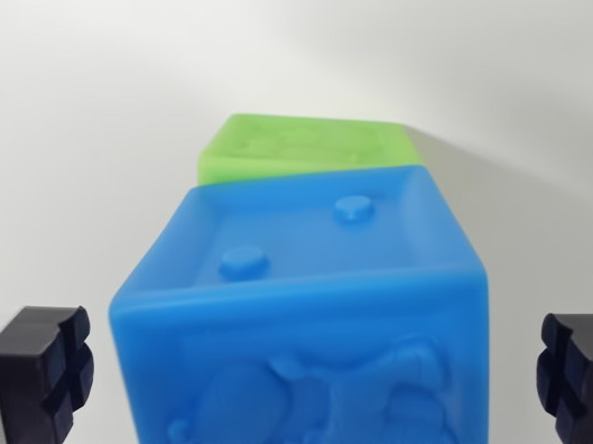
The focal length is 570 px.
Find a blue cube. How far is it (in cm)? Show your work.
Position in the image: (299, 308)
Opposite edges: (111, 304), (487, 304)
Span in the image = 487 − 111 = 376 px
Actual span ≈ 5.4 cm
Depth = focal length × actual span / span in the image = 570 × 5.4 / 376 = 8.2 cm
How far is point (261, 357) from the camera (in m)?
0.085
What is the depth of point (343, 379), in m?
0.087
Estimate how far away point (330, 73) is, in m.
0.171
